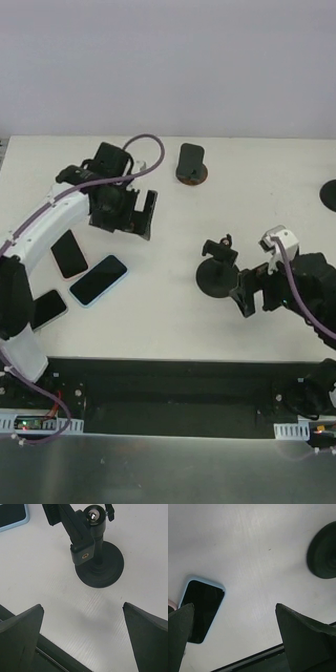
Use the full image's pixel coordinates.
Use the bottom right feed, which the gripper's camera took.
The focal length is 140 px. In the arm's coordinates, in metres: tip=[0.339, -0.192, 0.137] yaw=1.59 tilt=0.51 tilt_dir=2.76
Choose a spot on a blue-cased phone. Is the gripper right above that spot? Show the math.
Blue-cased phone: at (204, 605)
Where the gripper would land: (221, 573)
Error right in the image ≈ -0.037 m
Error up in the image ≈ -0.062 m
Image right, in the arm's axes = (cos(yaw), sin(yaw)) = (cos(1.59), sin(1.59)) = (-0.019, 1.000)
Image up, in the arm's axes = (-sin(yaw), cos(yaw)) = (-1.000, -0.019)
Move = error right × image right + error up × image up = -0.037 × (-0.019, 1.000) + (-0.062) × (-1.000, -0.019) = (0.063, -0.036) m
Target = tip + move = (0.339, -0.192) + (0.063, -0.036) = (0.402, -0.228) m
Length of the move = √(0.063² + (-0.036)²) = 0.073 m
Lined up (within 0.02 m)? 0.073 ≥ 0.02, so no
